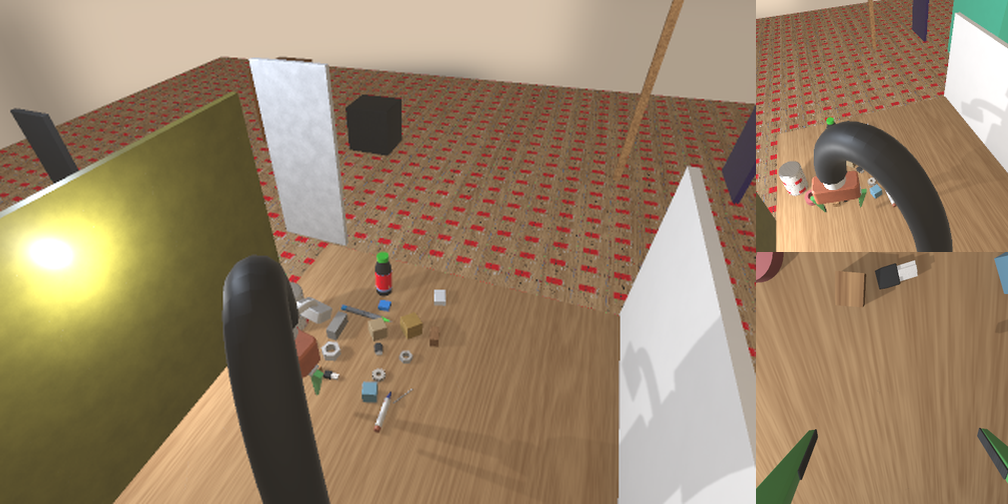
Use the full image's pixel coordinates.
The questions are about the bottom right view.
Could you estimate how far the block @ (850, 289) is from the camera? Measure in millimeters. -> It's about 161 mm away.
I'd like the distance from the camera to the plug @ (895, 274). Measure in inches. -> Roughly 6.5 in from the viewpoint.
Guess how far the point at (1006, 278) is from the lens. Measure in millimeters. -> 168 mm or so.
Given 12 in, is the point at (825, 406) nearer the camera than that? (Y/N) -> Y.
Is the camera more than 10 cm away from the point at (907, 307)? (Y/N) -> Y.
